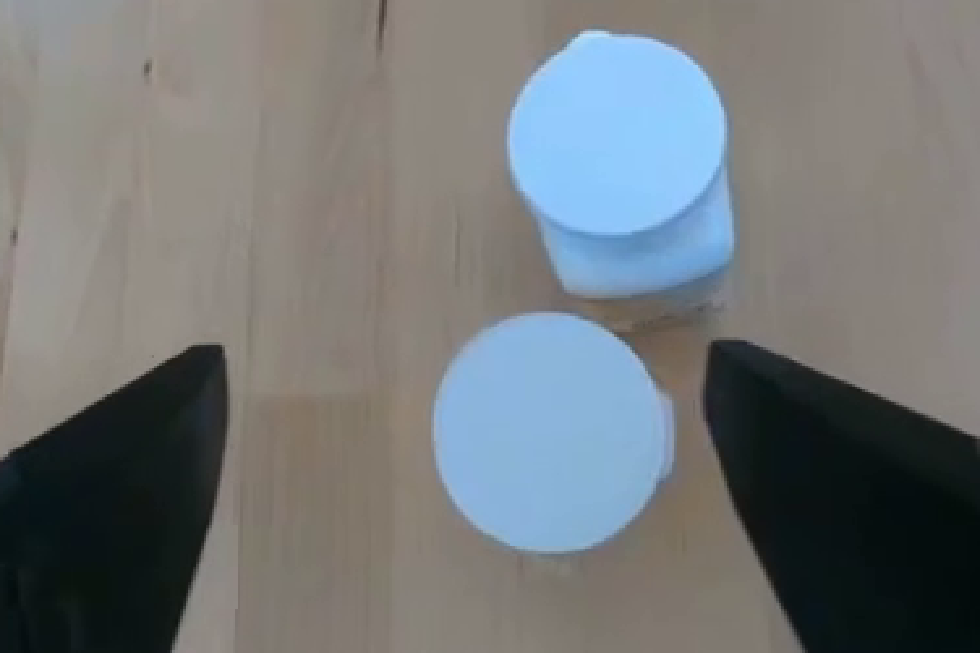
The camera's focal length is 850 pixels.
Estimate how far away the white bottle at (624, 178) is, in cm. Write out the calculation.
Physical span ~ 3.5 cm
Endpoints: (517, 185), (724, 173)
Span in pixels = sqrt((724 - 517)**2 + (185 - 173)**2) = 207 px
Depth = focal length * physical span / span in pixels = 850 * 3.5 / 207 = 14.4 cm
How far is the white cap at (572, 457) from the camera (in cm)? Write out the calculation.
Physical span ~ 4.4 cm
Endpoints: (463, 348), (633, 518)
Span in pixels = sqrt((633 - 463)**2 + (518 - 348)**2) = 240 px
Depth = focal length * physical span / span in pixels = 850 * 4.4 / 240 = 15.6 cm
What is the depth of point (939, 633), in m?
0.071
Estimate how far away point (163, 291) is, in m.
0.274
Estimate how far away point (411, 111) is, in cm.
26.0
